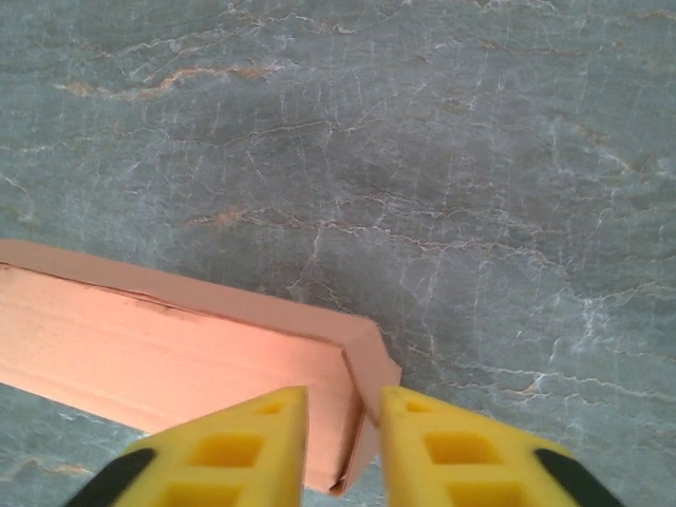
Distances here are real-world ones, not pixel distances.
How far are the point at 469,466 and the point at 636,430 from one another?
185 mm

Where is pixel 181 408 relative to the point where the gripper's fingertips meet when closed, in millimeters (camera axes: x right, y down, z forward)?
(-52, 15, 38)

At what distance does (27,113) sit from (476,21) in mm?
328

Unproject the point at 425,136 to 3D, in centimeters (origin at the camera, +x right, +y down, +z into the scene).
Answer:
(4.8, -6.6, 23.9)

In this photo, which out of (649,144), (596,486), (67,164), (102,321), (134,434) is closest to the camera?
(596,486)

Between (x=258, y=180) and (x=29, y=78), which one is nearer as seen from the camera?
(x=258, y=180)

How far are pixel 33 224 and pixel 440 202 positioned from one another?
282 mm

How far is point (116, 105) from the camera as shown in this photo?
294mm

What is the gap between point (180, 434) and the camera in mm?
68

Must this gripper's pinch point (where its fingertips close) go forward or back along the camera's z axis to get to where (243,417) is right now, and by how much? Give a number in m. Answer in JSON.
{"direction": "back", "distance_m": 0.019}

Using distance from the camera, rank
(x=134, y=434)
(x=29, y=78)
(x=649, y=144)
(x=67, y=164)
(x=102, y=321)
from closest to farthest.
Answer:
(x=102, y=321), (x=649, y=144), (x=134, y=434), (x=67, y=164), (x=29, y=78)

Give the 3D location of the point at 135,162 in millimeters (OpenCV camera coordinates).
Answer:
(-141, -60, 281)

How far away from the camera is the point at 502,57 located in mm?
237

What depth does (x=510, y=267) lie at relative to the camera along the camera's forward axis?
8.50 inches

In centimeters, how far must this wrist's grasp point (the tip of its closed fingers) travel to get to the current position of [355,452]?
3.6

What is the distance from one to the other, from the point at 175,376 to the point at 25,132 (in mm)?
287

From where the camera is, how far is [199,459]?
2.64 inches

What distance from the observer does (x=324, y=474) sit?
12.0 cm

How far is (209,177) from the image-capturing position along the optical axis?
0.871 feet

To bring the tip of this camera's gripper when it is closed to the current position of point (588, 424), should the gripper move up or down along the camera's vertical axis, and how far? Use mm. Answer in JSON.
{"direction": "down", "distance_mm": 48}

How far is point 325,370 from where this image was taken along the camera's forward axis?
4.67 inches

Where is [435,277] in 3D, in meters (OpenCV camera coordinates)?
(0.051, 0.015, 0.223)

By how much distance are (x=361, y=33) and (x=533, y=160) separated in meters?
0.133

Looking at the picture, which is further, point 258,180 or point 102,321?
point 258,180

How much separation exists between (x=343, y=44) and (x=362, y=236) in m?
0.126

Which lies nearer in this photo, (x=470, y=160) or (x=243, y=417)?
(x=243, y=417)

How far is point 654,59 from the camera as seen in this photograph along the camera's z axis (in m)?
0.219
